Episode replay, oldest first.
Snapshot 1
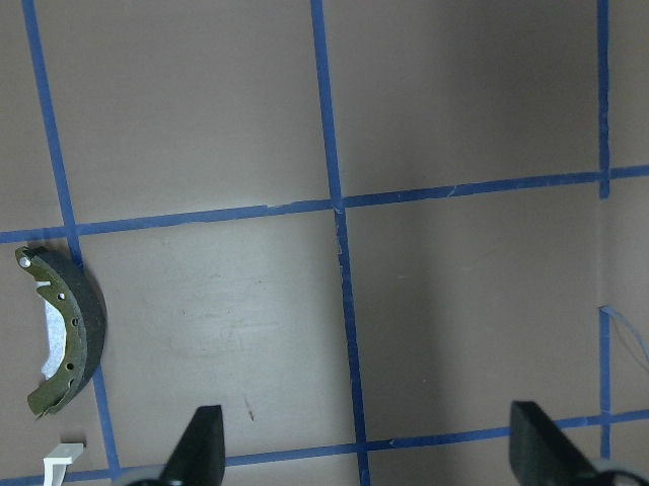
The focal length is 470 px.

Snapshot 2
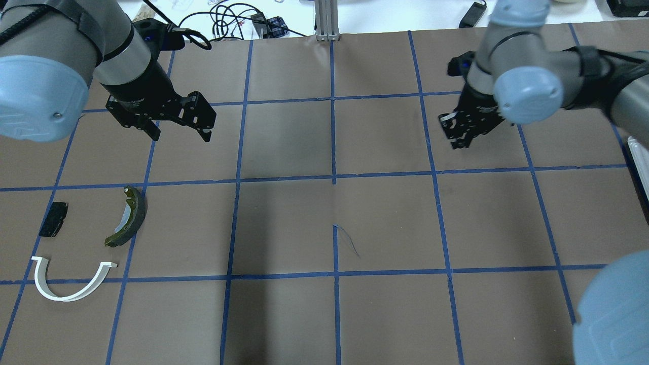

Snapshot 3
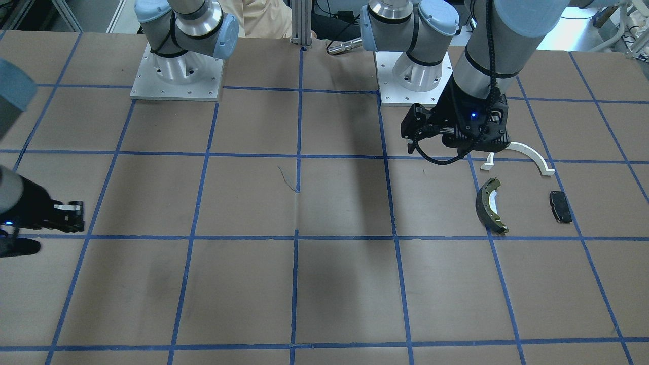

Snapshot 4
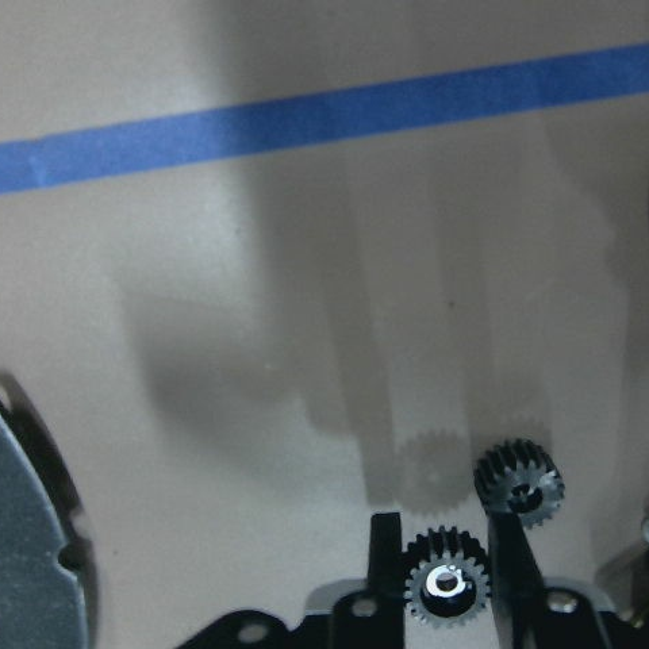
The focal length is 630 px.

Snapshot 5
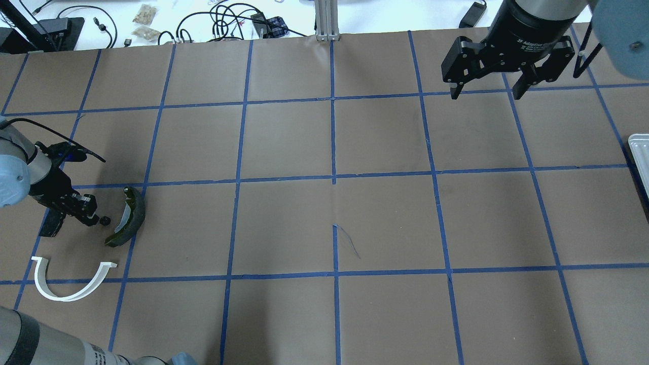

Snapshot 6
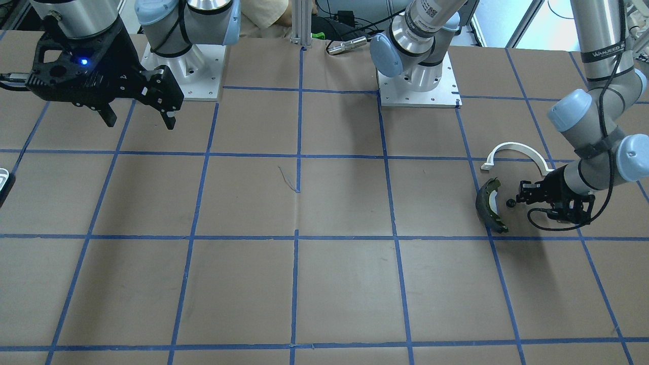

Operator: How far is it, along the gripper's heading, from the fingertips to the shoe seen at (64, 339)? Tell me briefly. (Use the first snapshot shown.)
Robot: Around 25.8 cm to go.
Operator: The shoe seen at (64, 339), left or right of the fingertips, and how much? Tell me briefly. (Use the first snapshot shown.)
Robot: 25.2 cm to the left.
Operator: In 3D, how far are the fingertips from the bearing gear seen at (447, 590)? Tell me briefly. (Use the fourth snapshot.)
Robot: About 1.1 cm straight-line.
